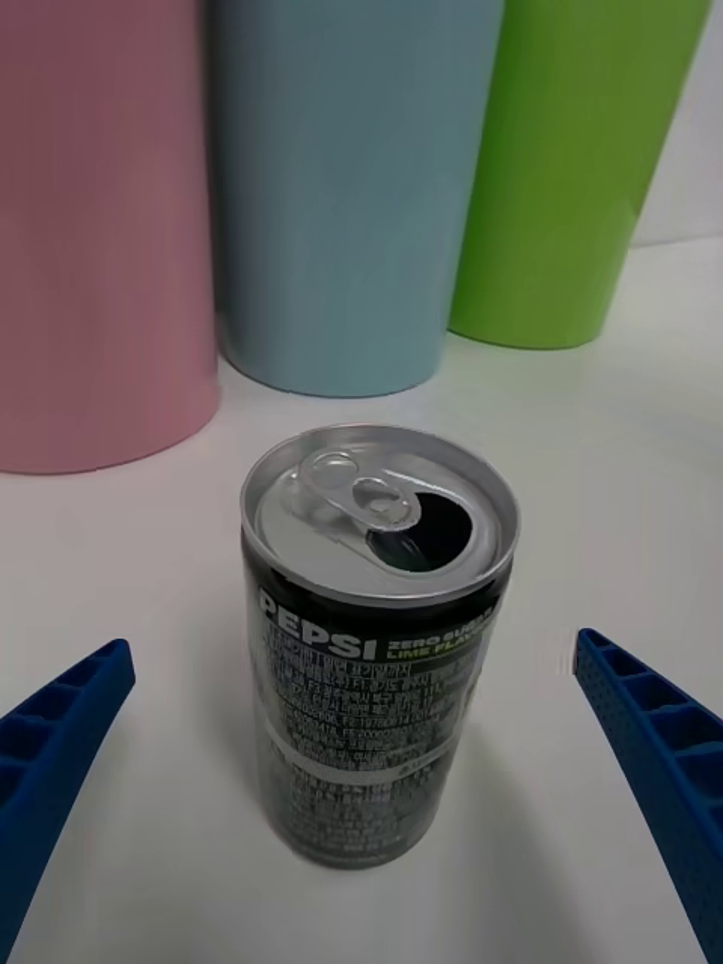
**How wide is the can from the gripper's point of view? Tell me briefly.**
I'd say 4.8 centimeters.

